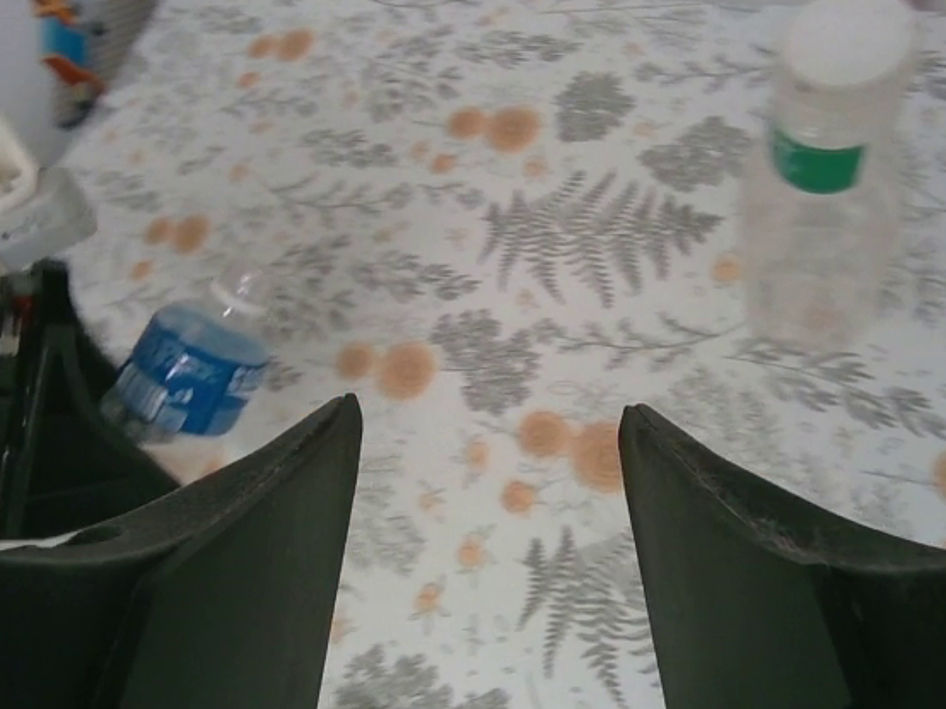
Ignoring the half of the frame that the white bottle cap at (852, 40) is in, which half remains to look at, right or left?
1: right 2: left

2

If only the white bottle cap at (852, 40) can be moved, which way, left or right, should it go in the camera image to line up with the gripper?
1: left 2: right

1

